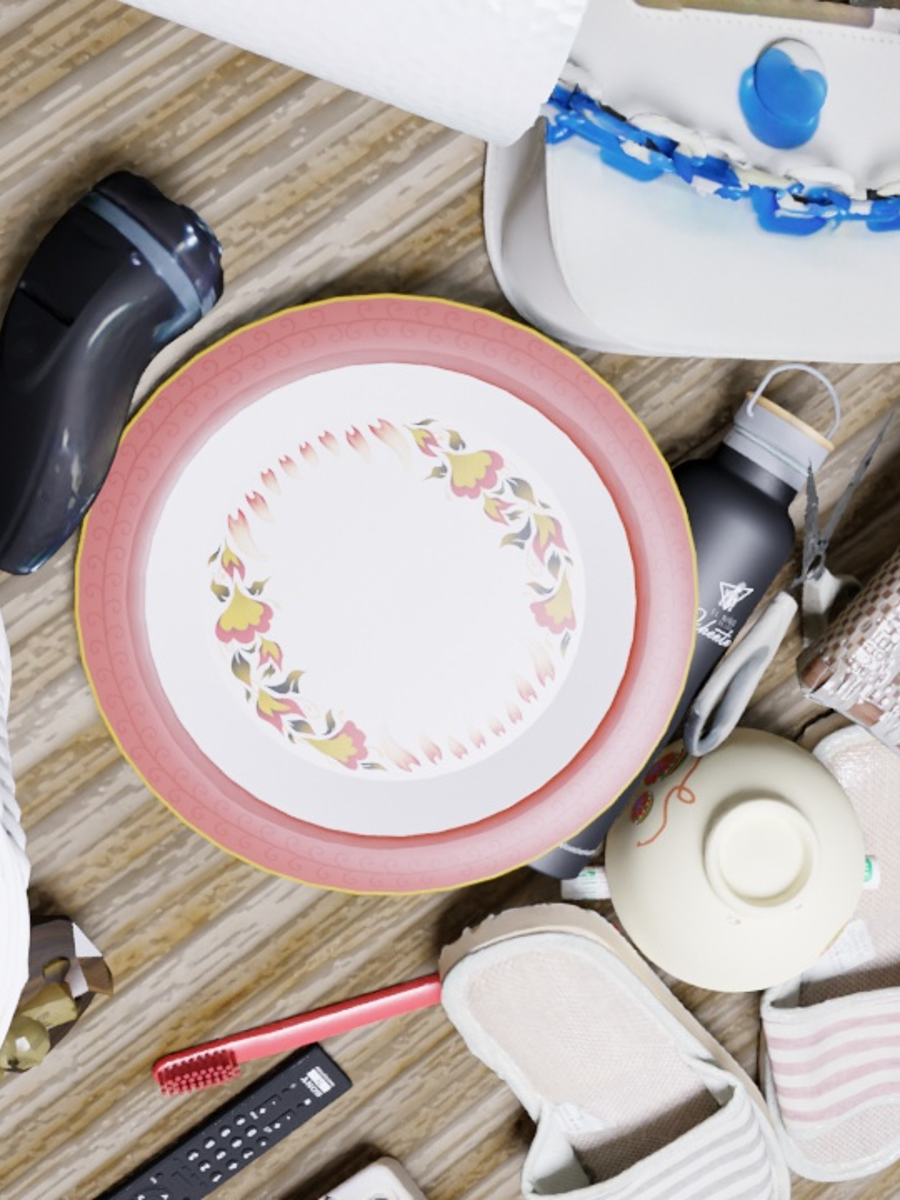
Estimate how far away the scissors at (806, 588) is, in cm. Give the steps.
Edges: (888, 417), (714, 750)
Physical size across the line of sight: about 15.7 cm
Size in the image = sqrt((888 - 714)^2 + (750 - 417)^2) = 376 px
Focal length: about 1530 px
Distance from the camera = focal length * physical size / size in the image = 1530 * 15.7 / 376 = 63.9 cm
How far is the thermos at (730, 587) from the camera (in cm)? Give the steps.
Edges: (776, 366), (578, 872)
Physical size across the line of sight: about 22.6 cm
Size in the image = sqrt((776 - 578)^2 + (872 - 366)^2) = 543 px
Distance from the camera = focal length * physical size / size in the image = 1530 * 22.6 / 543 = 63.7 cm
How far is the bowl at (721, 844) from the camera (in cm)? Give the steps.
Edges: (604, 864), (869, 864)
Physical size across the line of sight: about 11.4 cm
Size in the image = 869 - 604 = 265 px
Distance from the camera = focal length * physical size / size in the image = 1530 * 11.4 / 265 = 65.8 cm
